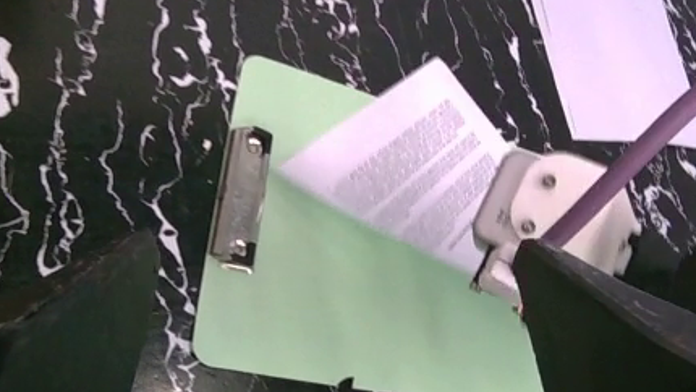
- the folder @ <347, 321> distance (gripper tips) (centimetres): 28
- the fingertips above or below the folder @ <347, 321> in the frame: above
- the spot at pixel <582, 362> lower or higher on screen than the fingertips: lower
